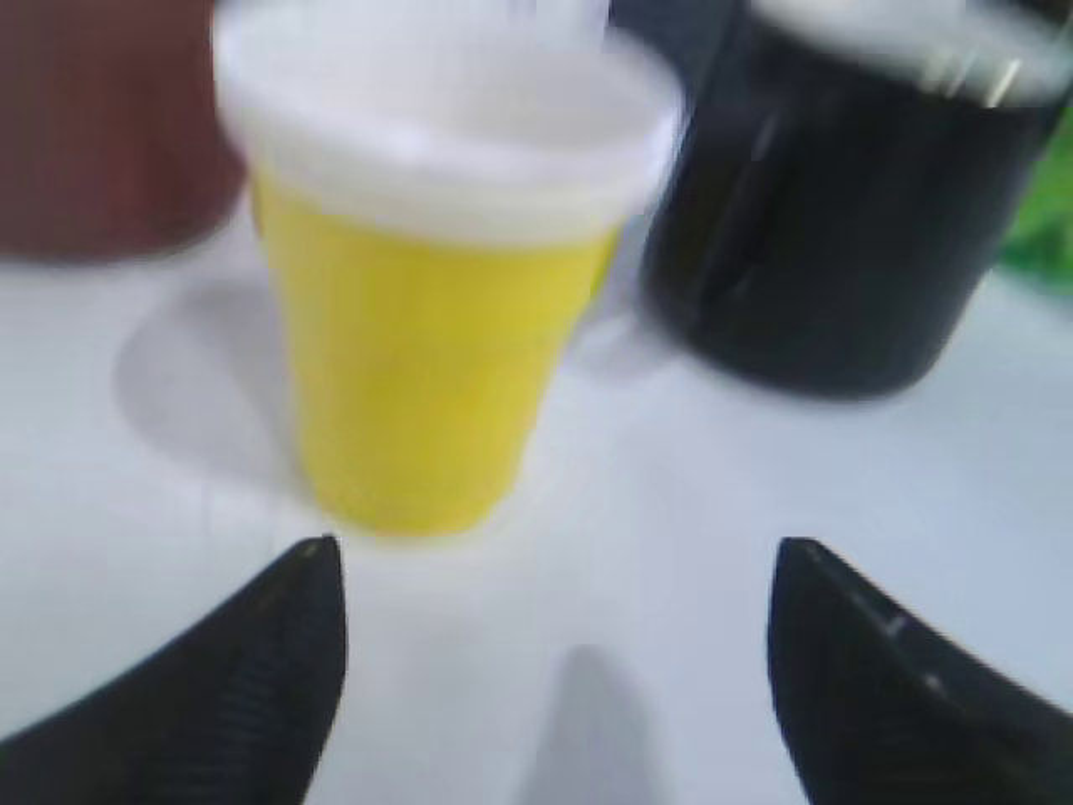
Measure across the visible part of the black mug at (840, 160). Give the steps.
True size ≈ 8.3 cm
Opposite edges: (701, 93), (1002, 239)
Apparent size = √((1002 - 701)² + (239 - 93)²) = 335 px
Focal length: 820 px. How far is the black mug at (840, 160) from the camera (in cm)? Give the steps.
Distance = focal length × true size / apparent size = 820 × 8.3 / 335 = 20.3 cm
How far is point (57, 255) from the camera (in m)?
0.20
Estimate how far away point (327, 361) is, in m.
0.14
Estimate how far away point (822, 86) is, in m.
0.18
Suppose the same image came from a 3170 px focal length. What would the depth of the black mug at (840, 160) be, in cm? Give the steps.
Distance = focal length × true size / apparent size = 3170 × 8.3 / 335 = 78.5 cm
